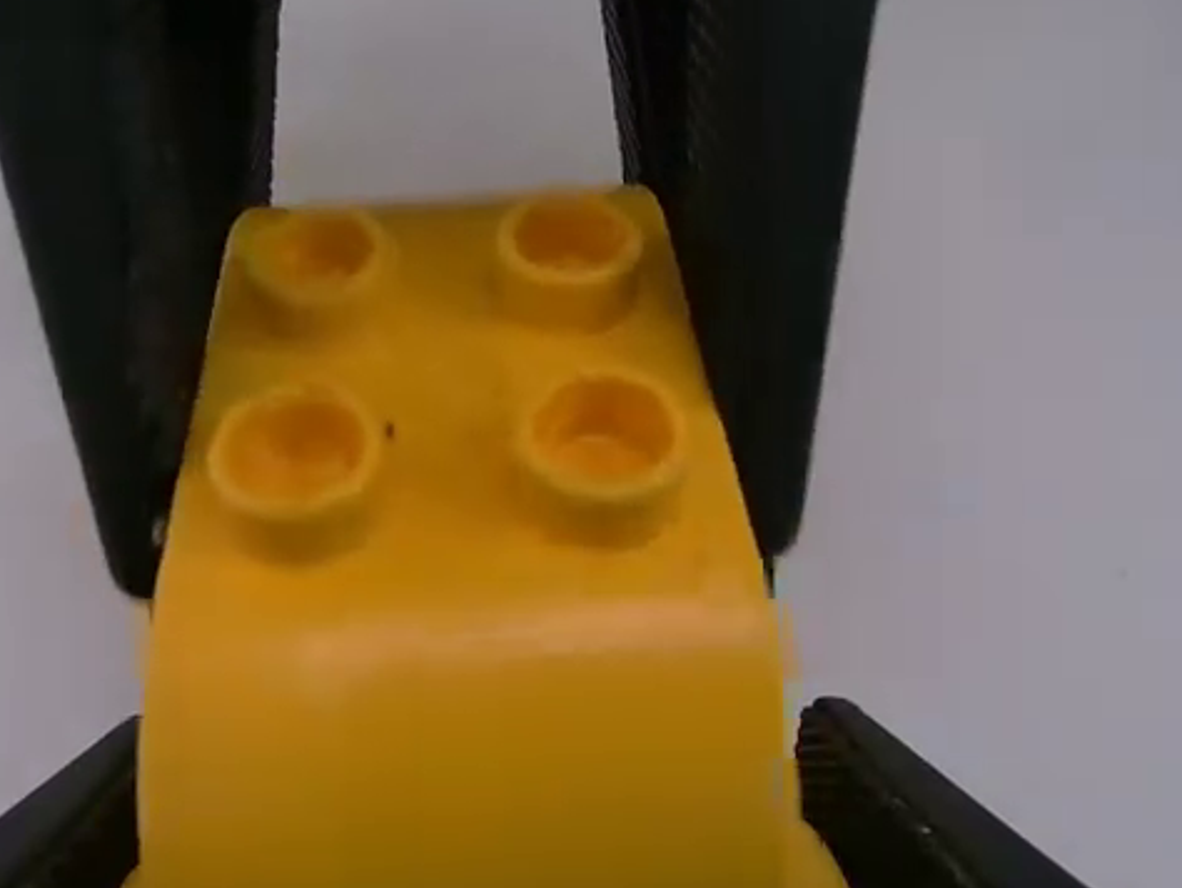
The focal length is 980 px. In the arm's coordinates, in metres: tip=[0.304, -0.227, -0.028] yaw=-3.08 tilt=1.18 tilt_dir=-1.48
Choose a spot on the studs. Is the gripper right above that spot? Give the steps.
Studs: at (594, 432)
Spot straight below the gripper: (490, 761)
Error right in the picture ≈ 0.010 m
Error up in the picture ≈ 0.000 m
Picture right, in the arm's axes = (cos(yaw), sin(yaw)) = (cos(-3.08), sin(-3.08)) = (-0.998, -0.062)
Picture up, in the arm's axes = (-sin(yaw), cos(yaw)) = (0.062, -0.998)
Move = error right × picture right + error up × picture up = 0.010 × (-0.998, -0.062) + 0.000 × (0.062, -0.998) = (-0.010, -0.001) m
Target = tip + move = (0.304, -0.227) + (-0.010, -0.001) = (0.294, -0.228) m
Distance to move = √((-0.010)² + (-0.001)²) = 0.010 m
Lined up (within 0.02 m)? 0.010 < 0.02, so yes
